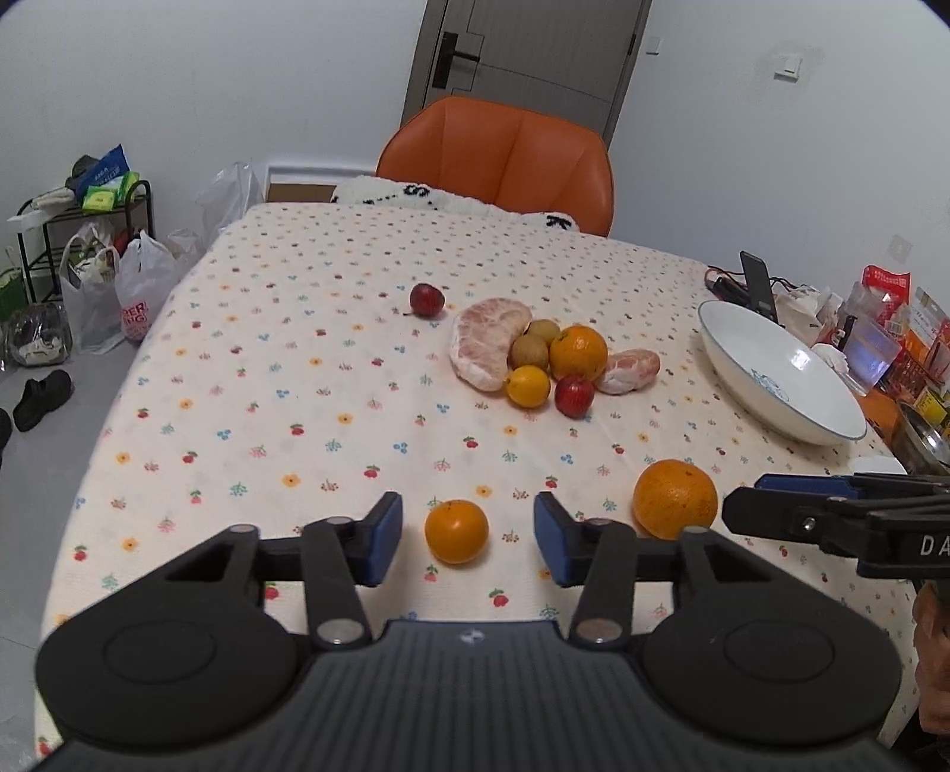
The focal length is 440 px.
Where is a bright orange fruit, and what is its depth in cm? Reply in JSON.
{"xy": [455, 530], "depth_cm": 16.3}
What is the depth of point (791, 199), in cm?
86.8
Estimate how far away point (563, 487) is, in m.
0.217
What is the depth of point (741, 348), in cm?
39.4
